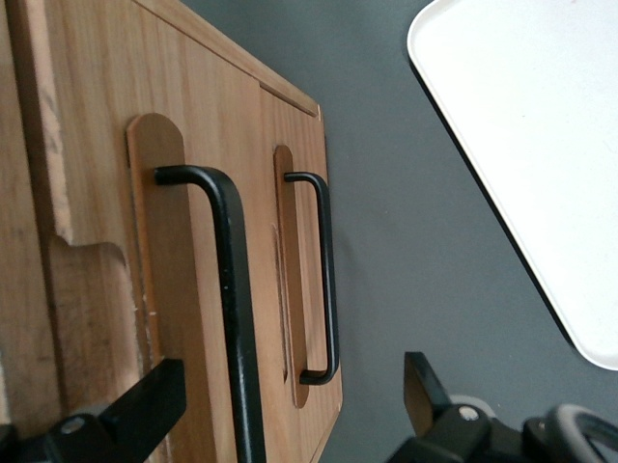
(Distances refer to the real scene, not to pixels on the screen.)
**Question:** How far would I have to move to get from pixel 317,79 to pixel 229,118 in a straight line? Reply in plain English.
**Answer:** distance from pixel 317,79 to pixel 229,118 is roughly 226 mm

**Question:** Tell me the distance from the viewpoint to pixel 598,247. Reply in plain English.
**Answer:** Looking through the camera, pixel 598,247 is about 336 mm away.

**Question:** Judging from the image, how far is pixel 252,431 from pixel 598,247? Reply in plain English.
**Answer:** Straight-line distance, pixel 252,431 to pixel 598,247: 349 mm.

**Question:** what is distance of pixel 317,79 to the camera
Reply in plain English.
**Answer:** The camera is separated from pixel 317,79 by 403 mm.

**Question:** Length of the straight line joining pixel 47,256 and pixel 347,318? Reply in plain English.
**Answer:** The real-world distance between pixel 47,256 and pixel 347,318 is approximately 350 mm.

